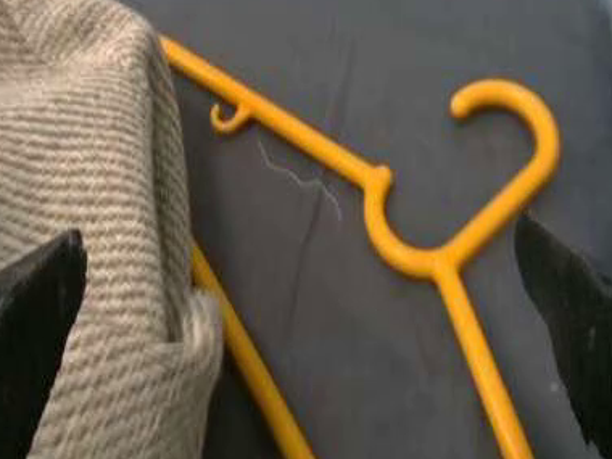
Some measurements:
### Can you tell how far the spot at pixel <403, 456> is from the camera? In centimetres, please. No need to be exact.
approx. 25 cm

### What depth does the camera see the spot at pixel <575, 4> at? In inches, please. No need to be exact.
approx. 17 in

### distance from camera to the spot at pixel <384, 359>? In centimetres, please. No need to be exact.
approx. 27 cm

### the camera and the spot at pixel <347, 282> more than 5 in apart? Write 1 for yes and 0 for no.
1

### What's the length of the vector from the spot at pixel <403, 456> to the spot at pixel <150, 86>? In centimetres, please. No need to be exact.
approx. 18 cm

